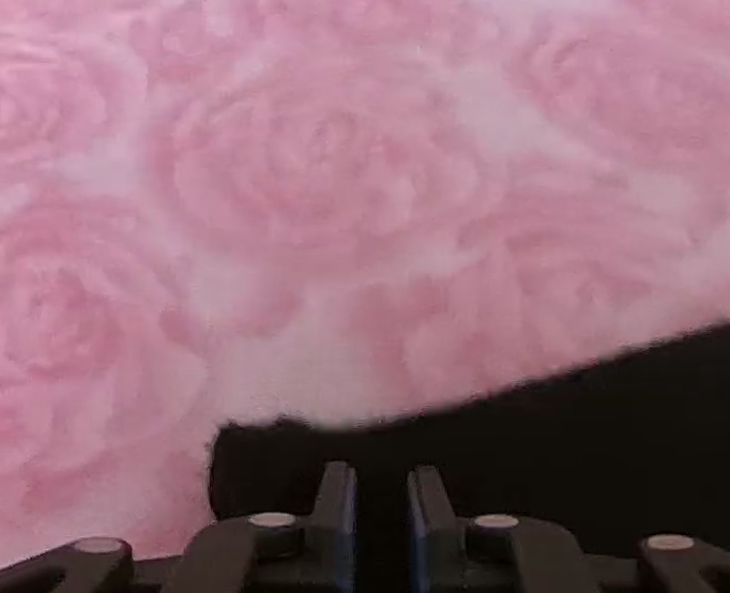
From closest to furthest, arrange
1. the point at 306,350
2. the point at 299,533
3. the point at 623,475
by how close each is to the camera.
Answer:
the point at 299,533, the point at 623,475, the point at 306,350

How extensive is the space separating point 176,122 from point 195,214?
0.06 metres

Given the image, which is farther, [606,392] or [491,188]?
[491,188]

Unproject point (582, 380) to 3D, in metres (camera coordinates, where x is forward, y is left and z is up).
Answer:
(0.180, -0.051, -0.020)

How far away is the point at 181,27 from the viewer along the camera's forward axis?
1.209ft

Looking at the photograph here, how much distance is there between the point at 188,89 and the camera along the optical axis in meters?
0.32

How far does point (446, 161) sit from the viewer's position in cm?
28.5

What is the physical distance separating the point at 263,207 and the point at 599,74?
6.66 inches

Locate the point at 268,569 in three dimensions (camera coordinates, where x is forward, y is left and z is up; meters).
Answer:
(0.098, 0.013, -0.035)

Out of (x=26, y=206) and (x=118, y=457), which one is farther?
(x=26, y=206)

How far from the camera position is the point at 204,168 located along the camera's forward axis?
0.28m

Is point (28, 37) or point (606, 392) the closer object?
point (606, 392)

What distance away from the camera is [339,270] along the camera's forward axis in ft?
0.80

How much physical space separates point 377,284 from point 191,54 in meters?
0.17

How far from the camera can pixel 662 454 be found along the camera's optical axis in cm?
16.5

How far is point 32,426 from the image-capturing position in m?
0.20

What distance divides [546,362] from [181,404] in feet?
0.33

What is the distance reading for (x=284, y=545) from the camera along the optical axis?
10.2 cm

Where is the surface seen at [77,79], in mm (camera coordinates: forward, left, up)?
(335, 130, 98)

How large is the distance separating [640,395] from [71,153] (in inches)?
8.93

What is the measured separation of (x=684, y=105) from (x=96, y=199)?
241 millimetres

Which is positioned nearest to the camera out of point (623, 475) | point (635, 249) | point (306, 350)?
point (623, 475)

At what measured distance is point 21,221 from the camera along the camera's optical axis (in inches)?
10.36
